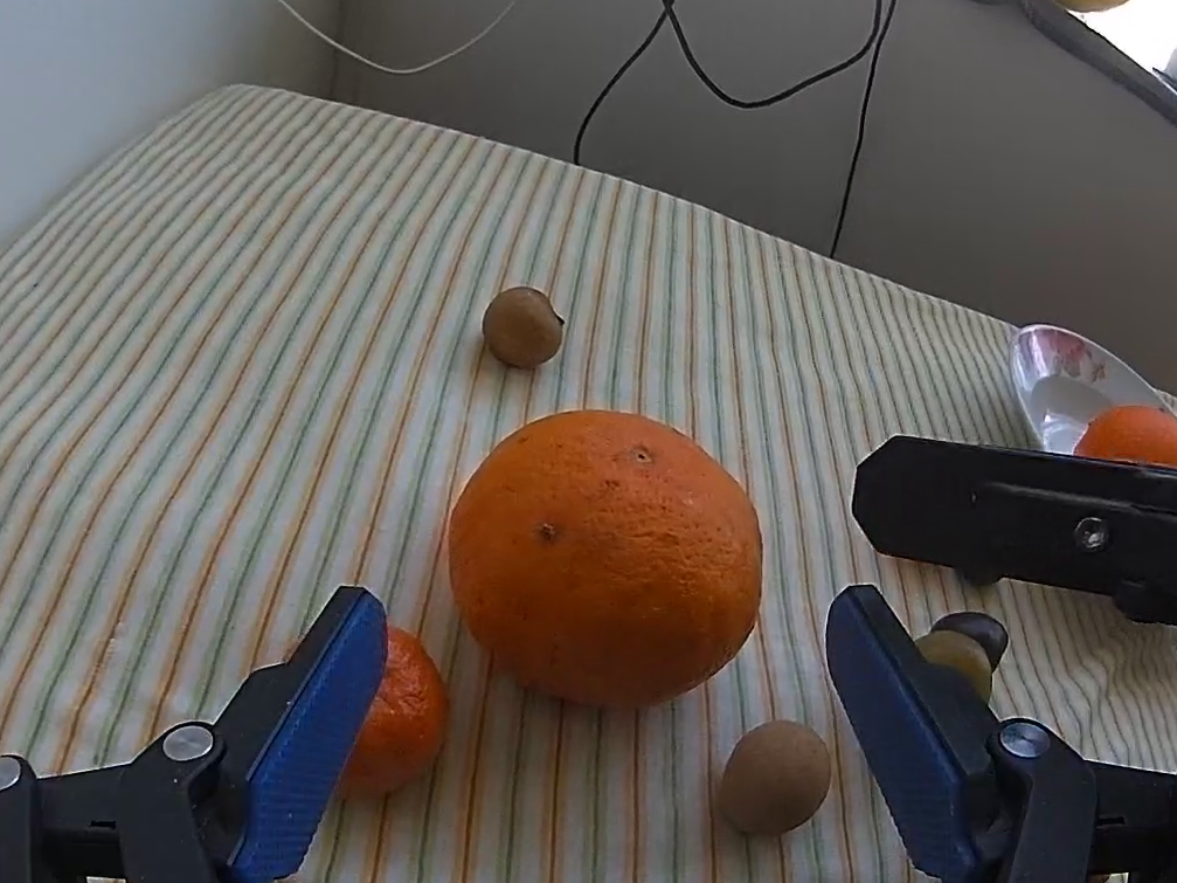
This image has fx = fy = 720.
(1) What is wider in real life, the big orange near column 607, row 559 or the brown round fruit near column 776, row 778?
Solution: the big orange
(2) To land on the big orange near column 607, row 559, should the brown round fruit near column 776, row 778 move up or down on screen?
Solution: up
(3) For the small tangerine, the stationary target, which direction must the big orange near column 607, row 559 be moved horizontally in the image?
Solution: left
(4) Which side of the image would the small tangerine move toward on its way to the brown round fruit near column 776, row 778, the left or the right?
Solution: right
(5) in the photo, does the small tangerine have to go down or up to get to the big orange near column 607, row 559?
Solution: up
